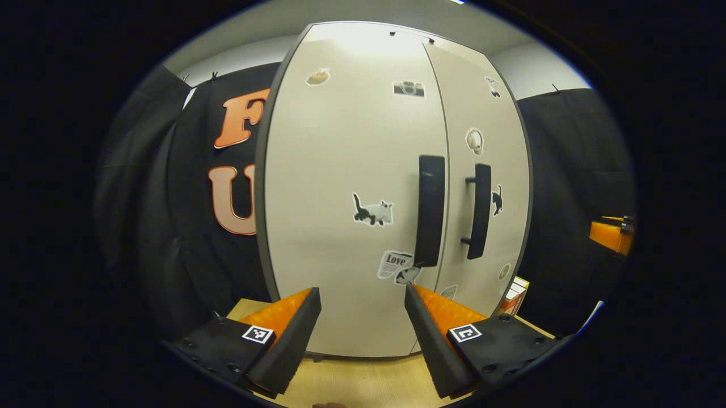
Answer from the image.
Please report the distance between the lens and the spot at pixel (243, 90). [centimeters] No need to be exact. Write numbers in words.
Fifty-nine centimetres
For this image, is the spot at pixel (304, 250) less than 42 centimetres away from the camera? Reply YES or NO.
YES
Say whether the spot at pixel (295, 147) is located less than 40 centimetres from the camera that shot this. Reply YES or NO.
YES
So how far away from us is the spot at pixel (363, 191) in this picture (centimeters)? No need to be exact. Write numbers in words.
Twenty-three centimetres
Judging from the image, how far is the spot at pixel (295, 147) from the spot at pixel (215, 165) (centimeters)? No need to be exact. Write numbers in words.
Seventy-three centimetres
Does the gap between the lens and the spot at pixel (405, 113) exceed 44 centimetres? Reply YES or NO.
NO
